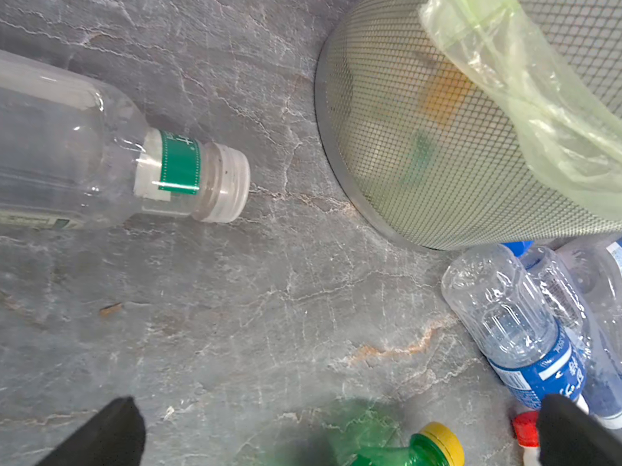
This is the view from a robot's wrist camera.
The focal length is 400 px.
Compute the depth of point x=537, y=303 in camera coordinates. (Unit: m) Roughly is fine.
I'd say 0.30 m.
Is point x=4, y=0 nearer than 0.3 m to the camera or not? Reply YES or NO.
YES
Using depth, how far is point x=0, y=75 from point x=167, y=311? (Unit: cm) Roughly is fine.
roughly 13 cm
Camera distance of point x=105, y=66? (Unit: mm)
Roughly 225 mm.
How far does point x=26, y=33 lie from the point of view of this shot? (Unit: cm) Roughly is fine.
Approximately 21 cm.
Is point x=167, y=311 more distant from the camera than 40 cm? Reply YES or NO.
NO
